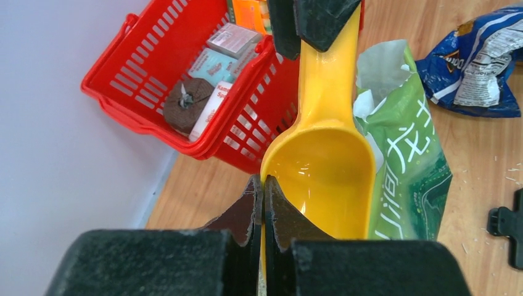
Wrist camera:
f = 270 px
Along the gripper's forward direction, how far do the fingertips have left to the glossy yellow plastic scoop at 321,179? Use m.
roughly 0.006 m
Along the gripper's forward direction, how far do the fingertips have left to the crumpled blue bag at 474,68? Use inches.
roughly 8.8 in
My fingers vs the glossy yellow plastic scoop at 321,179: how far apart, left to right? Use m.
right by 0.034 m
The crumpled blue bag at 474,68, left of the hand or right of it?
right
